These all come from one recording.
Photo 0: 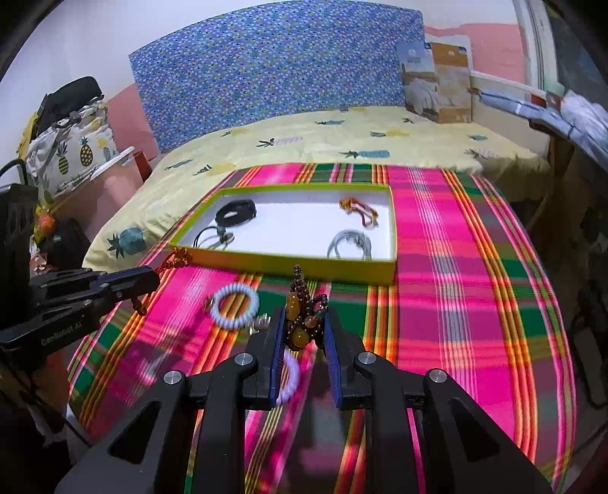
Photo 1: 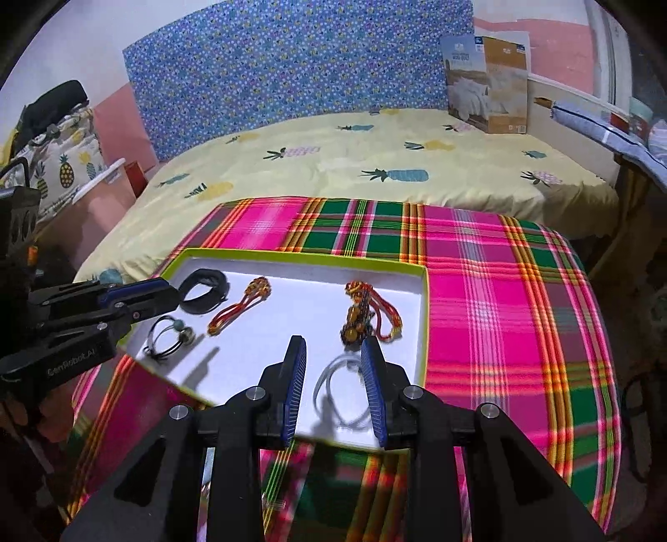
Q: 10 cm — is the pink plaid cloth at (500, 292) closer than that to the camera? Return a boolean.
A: false
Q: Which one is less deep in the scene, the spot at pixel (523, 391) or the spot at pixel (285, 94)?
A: It's the spot at pixel (523, 391).
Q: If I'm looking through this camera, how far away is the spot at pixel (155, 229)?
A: I'd say 55.0 cm.
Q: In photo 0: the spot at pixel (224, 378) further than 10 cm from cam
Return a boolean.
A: false
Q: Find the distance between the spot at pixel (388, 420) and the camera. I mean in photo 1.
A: Roughly 7.0 cm from the viewpoint.
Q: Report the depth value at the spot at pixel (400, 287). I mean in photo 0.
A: The depth is 21.6 cm.
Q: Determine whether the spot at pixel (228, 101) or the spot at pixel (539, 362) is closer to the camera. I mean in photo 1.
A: The spot at pixel (539, 362), I think.
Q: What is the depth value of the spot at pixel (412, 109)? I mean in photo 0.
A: It's roughly 123.3 cm from the lens.
